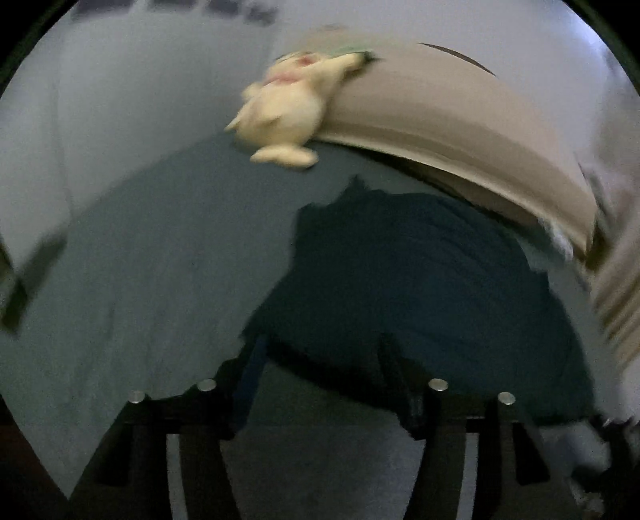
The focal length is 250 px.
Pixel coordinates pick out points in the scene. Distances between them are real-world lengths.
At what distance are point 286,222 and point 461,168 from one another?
0.502m

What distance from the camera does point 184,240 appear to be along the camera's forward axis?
0.852ft

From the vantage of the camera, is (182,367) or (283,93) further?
(283,93)

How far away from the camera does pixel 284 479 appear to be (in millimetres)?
129

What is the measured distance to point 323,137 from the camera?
2.038ft

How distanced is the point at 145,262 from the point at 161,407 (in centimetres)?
22.1

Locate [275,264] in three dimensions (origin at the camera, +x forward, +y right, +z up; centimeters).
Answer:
(26.7, -4.8, 0.9)

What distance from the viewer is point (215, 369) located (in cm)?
17.5

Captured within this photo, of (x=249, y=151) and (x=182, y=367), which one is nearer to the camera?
(x=182, y=367)

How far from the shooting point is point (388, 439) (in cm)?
16.4

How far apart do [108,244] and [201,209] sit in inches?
5.49

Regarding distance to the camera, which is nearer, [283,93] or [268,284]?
[268,284]

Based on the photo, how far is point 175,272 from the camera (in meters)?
0.226

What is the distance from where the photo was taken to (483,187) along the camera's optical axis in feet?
1.732

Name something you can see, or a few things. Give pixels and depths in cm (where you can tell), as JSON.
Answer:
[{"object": "beige padded headboard", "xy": [460, 120], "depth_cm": 45.1}, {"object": "dark navy garment", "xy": [420, 288]}, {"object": "cream plush rabbit", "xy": [284, 116], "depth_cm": 43.1}, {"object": "grey-blue bed sheet", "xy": [140, 260], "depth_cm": 22.3}, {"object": "pale wall", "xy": [120, 80]}]

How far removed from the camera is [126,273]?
8.13 inches

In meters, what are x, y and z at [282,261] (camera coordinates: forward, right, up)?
(0.273, -0.040, 0.012)

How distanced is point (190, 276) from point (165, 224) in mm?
102
